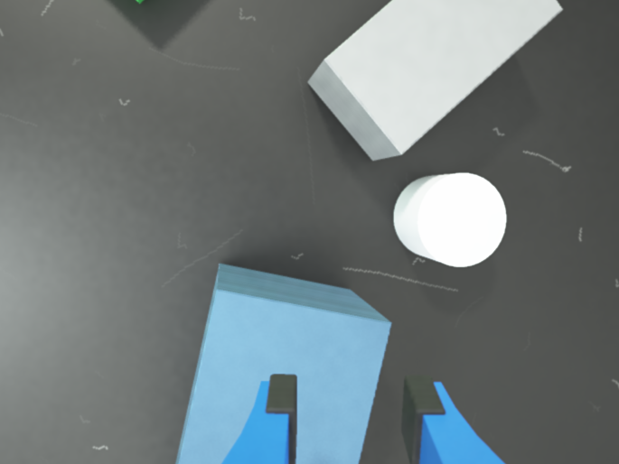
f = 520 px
In this image, the depth of the cap at column 450, row 218 is roughly 208 mm.
In this image, the depth of the block at column 285, row 340 is roughly 170 mm.
In this image, the depth of the surface at column 293, row 318 is roughly 170 mm.
In this image, the depth of the surface at column 552, row 407 is roughly 256 mm.
In this image, the depth of the surface at column 361, row 149 is roughly 231 mm.
In this image, the depth of the surface at column 384, row 382 is roughly 241 mm.
In terms of distance to the camera, between the surface at column 33, row 460 and the surface at column 246, row 398 the larger belongs to the surface at column 33, row 460.
